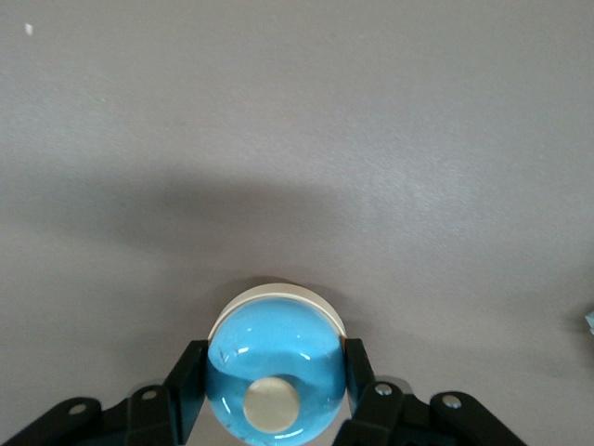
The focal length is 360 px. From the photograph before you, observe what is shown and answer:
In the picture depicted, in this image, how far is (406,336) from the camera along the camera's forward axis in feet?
0.58

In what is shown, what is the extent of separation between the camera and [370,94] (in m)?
0.17

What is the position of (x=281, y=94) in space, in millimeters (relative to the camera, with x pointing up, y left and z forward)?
(61, 8, 167)

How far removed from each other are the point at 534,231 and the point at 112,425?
191 mm

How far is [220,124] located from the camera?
168mm

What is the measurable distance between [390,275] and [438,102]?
85 mm

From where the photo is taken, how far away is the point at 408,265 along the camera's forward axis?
17.4cm

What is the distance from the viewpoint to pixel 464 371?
178mm

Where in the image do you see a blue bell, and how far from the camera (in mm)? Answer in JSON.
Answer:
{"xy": [276, 373], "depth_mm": 124}

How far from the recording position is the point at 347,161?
17.0 cm

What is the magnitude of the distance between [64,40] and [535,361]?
27.4 cm

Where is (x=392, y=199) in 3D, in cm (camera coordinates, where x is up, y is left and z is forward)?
(1.2, -4.4, 17.1)

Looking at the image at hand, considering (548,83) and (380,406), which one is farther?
(548,83)

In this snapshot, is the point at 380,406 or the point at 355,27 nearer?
the point at 380,406

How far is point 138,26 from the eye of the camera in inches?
6.46

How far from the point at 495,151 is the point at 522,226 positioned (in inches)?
1.51

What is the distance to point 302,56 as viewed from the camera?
0.544ft
